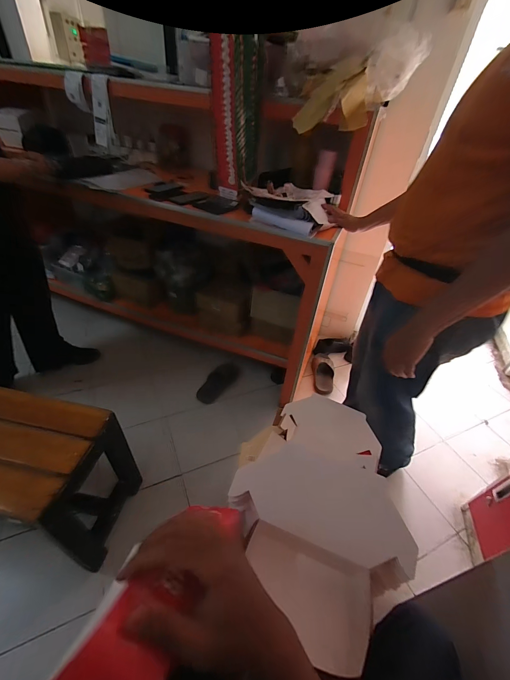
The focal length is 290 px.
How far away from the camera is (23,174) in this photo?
96.1cm

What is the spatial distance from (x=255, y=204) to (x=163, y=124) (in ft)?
2.649

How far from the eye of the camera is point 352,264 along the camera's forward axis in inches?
63.29

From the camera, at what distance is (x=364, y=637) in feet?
1.210

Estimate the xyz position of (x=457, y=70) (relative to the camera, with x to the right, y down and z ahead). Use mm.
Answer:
(737, -982, 1066)

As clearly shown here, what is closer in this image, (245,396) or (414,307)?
(414,307)

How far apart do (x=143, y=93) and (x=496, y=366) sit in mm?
2274

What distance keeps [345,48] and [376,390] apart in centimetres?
98.5

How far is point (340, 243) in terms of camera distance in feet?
4.654

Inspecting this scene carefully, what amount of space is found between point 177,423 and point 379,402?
2.601 feet

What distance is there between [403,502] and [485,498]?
10.00 inches

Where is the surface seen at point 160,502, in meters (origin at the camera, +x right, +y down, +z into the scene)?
(-0.350, 0.602, 1.089)

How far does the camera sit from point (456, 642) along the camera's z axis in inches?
21.50

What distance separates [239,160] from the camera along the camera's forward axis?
0.965 m

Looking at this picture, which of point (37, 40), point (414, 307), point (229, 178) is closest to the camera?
point (414, 307)

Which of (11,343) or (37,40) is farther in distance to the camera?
(37,40)

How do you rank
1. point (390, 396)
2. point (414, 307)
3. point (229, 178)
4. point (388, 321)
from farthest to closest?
point (229, 178) → point (390, 396) → point (388, 321) → point (414, 307)

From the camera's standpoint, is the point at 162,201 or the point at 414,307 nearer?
the point at 414,307

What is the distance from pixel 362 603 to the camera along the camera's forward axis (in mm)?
397

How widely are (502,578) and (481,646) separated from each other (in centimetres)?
11.8

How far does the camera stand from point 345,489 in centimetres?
76.3

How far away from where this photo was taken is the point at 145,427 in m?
1.153

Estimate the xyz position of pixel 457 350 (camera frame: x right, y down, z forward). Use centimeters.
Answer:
(50.6, 2.6, 73.3)
